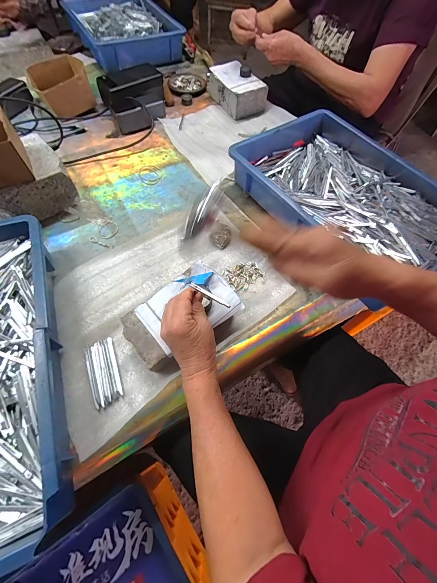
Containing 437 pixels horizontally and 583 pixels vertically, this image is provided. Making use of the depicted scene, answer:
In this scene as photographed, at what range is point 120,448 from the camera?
1.175 ft

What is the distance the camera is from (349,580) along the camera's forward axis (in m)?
0.16

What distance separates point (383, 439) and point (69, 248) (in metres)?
0.53

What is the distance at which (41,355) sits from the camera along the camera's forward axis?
30.7 centimetres

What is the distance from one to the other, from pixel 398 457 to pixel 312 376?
0.29 metres

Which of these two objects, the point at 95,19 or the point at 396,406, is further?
the point at 95,19

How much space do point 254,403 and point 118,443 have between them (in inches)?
23.16

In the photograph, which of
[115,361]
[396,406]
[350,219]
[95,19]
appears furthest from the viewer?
[95,19]

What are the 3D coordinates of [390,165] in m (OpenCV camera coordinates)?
(0.352, -0.258, 0.526)

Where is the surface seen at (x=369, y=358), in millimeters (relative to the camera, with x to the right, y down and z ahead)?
(277, 122, 470)

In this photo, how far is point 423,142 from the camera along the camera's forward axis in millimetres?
1397

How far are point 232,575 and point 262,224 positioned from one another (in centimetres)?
48.9

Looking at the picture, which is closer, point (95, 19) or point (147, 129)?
point (147, 129)

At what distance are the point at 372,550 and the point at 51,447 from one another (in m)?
0.29

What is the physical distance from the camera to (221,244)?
0.49 metres

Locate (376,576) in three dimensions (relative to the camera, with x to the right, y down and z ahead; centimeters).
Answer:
(9.4, 17.1, 15.3)

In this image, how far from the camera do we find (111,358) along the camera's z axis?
38.0cm

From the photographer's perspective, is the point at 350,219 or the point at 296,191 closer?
the point at 350,219

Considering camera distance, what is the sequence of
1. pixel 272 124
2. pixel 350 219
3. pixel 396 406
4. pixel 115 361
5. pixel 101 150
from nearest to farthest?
pixel 396 406 < pixel 115 361 < pixel 350 219 < pixel 101 150 < pixel 272 124

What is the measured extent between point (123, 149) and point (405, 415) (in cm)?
70.5

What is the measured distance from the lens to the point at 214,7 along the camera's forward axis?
5.506 ft

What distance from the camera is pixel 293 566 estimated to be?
20.7 centimetres

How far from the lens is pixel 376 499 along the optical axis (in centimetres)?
19.1
